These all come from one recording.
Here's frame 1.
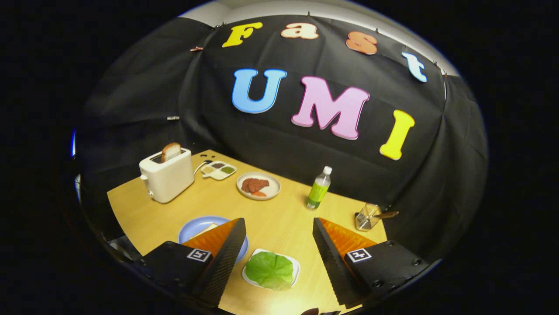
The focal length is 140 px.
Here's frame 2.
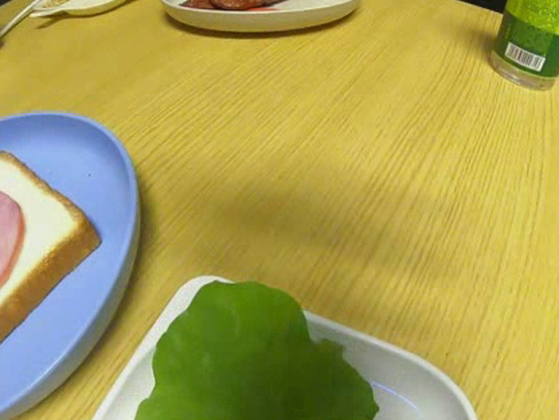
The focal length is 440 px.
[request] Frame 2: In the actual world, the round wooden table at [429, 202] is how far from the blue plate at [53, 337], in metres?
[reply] About 0.206 m
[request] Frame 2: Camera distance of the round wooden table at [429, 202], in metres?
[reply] About 0.229 m
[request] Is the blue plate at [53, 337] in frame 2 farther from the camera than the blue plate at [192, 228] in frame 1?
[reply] No
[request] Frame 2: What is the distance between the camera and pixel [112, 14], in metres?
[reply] About 0.439 m
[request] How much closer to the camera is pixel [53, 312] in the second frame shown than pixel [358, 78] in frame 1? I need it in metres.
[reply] 0.349 m
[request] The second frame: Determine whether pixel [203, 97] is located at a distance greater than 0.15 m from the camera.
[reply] Yes
